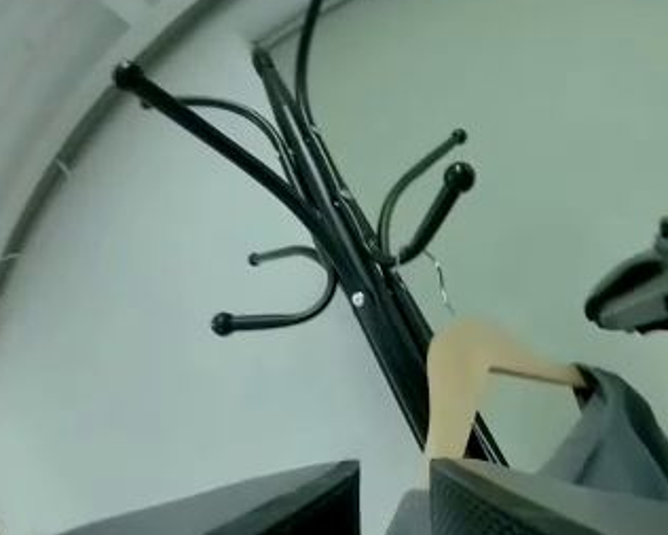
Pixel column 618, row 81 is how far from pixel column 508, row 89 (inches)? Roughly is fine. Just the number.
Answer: 13
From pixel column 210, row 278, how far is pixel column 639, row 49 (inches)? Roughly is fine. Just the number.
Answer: 55
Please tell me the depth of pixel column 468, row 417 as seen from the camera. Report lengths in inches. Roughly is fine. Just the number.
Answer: 7
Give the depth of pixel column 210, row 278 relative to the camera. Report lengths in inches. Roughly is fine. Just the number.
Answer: 30
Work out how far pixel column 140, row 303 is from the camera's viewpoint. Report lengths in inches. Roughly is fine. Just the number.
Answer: 34
